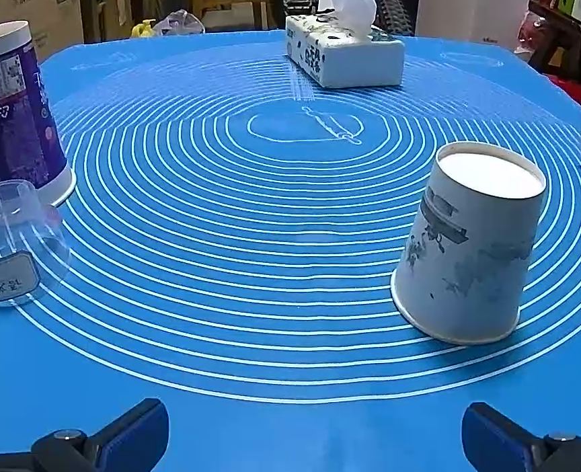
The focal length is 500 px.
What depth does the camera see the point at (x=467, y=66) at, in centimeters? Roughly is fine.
58
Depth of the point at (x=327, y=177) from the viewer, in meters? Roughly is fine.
0.34
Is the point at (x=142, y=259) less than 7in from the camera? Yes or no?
No
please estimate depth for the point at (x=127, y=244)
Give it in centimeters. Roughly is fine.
28
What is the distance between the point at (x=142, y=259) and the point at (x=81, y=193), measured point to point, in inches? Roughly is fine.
4
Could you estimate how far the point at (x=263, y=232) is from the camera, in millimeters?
288
